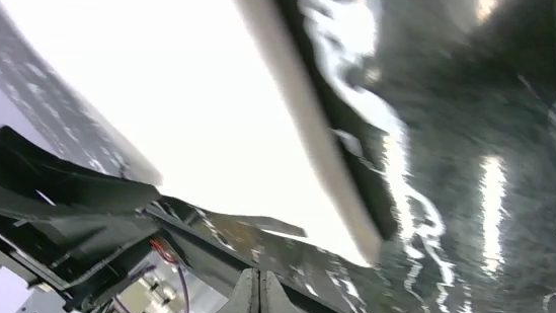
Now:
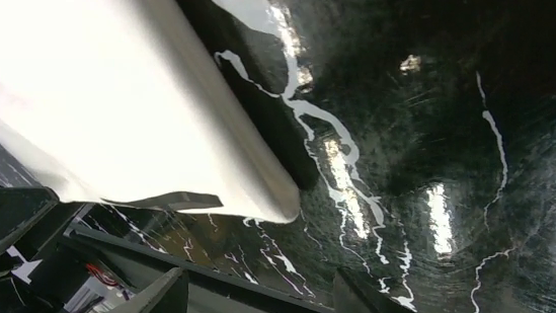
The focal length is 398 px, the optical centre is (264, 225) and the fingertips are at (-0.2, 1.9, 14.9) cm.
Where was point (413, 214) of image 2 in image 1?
[480, 283]
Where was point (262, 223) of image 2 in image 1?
[338, 256]
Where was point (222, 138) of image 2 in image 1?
[328, 195]
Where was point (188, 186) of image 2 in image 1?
[279, 217]
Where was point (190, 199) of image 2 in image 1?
[277, 224]
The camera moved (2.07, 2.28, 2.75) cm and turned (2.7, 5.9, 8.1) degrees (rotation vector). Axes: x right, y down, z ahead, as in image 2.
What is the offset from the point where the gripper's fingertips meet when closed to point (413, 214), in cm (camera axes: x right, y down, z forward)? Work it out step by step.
Same point in image 1: (480, 283)
Lens distortion: small
With the camera's turn undone = (480, 283) rotated by (-2.7, -5.9, -8.1) degrees = (438, 272)
Shift in y = 272 - 214 = 58 px
Pixels from centre = 272 - 225 = 47 px
Depth = (focal length · move down - pixels from centre · move ahead) / shift = (398 · 2.28 - 47 · 2.75) / 58 = (907.44 - 129.25) / 58 = 778.19 / 58 = 13.4 cm
Right of the camera = (x - centre x) · depth / focal length = (413 - 264) · 13.4 / 398 = 5.0 cm
Down from the camera = (y - centre y) · depth / focal length = (214 - 225) · 13.4 / 398 = -0.4 cm
From the fingertips = (right, down, depth) - fingertips = (5.0, -0.4, 13.4) - (-0.2, 1.9, 14.9) = (5.2, -2.3, -1.5) cm
If I closed now, would that point be between the fingertips? no
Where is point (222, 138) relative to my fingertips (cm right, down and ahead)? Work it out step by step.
Same point in image 1: (328, 195)
Lens distortion: small
With the camera's turn undone = (328, 195) rotated by (-2.7, -5.9, -8.1) degrees = (283, 208)
Shift in y = 208 - 138 = 70 px
Pixels from centre = 208 - 225 = -17 px
Depth = (focal length · move down - pixels from centre · move ahead) / shift = (398 · 2.28 - (-17) · 2.75) / 70 = (907.44 - (-46.75)) / 70 = 954.19 / 70 = 13.6 cm
Right of the camera = (x - centre x) · depth / focal length = (222 - 264) · 13.6 / 398 = -1.4 cm
Down from the camera = (y - centre y) · depth / focal length = (138 - 225) · 13.6 / 398 = -3.0 cm
From the fingertips = (right, down, depth) - fingertips = (-1.4, -3.0, 13.6) - (-0.2, 1.9, 14.9) = (-1.2, -4.9, -1.3) cm
If I closed now, would that point be between the fingertips? no
